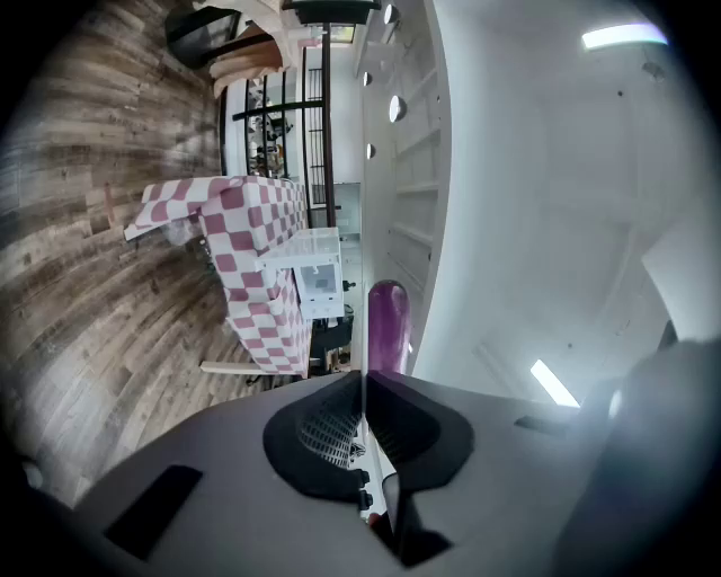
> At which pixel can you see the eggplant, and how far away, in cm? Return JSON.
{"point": [388, 328], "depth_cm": 13.8}
